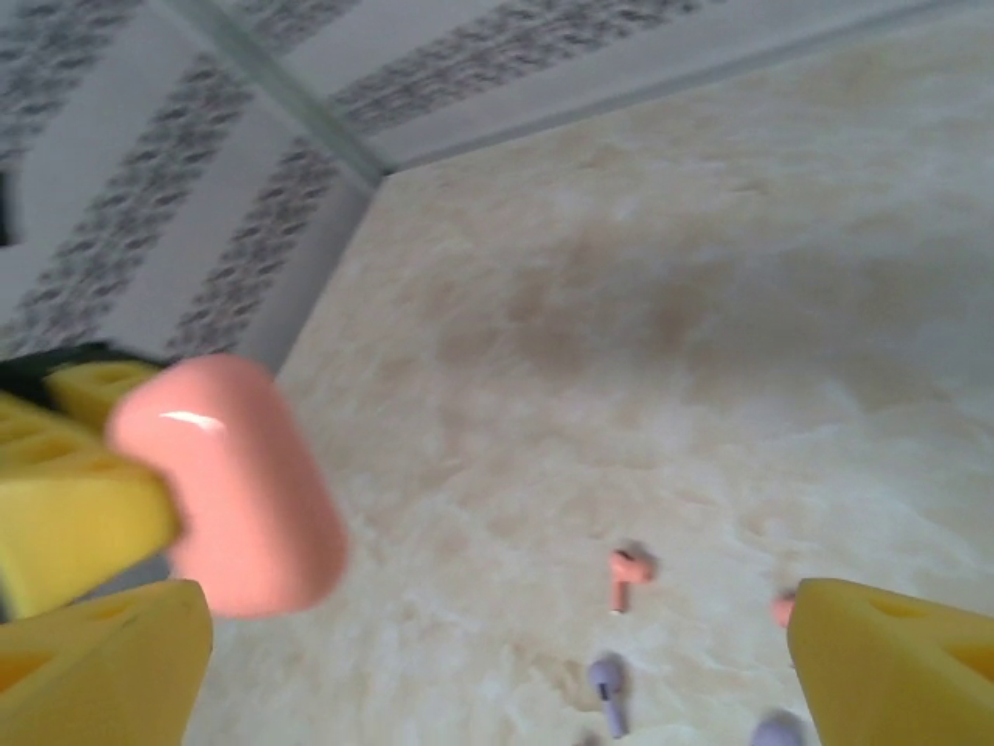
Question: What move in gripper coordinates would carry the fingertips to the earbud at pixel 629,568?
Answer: 7 cm right, 15 cm down and 17 cm forward

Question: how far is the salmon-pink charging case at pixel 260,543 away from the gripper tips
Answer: Around 6 cm

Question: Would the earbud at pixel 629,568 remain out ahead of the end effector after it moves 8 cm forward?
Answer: Yep

